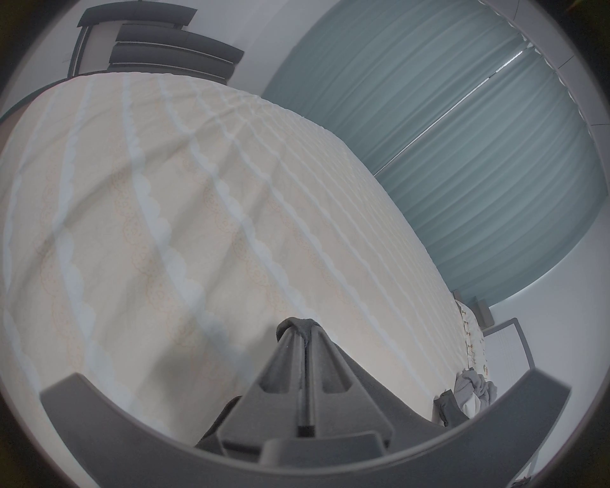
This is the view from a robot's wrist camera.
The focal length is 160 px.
What is the depth value of pixel (425, 198)?
1: 118 centimetres 2: 55 centimetres 3: 255 centimetres 4: 549 centimetres
1: 118 centimetres
Relative to the camera, is pixel (190, 177) farther off than pixel (315, 353)?
1: Yes 2: No
1: Yes
whether pixel (436, 197) is farther from the viewer than pixel (266, 113)
1: No 2: Yes
2: Yes
